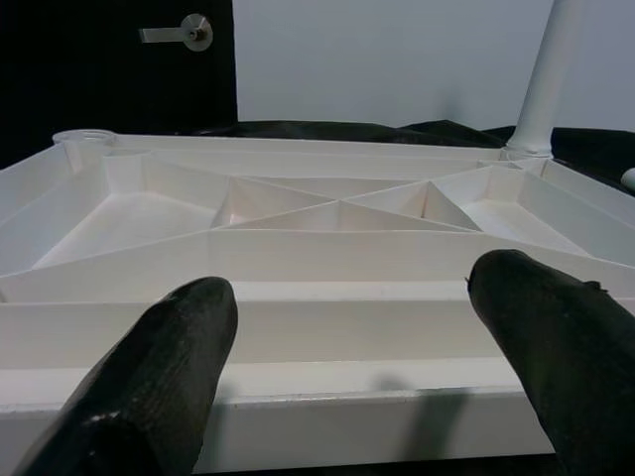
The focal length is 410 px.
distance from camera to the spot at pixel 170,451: 0.063 metres
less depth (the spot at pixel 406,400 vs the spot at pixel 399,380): the spot at pixel 406,400
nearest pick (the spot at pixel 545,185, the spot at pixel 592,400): the spot at pixel 592,400
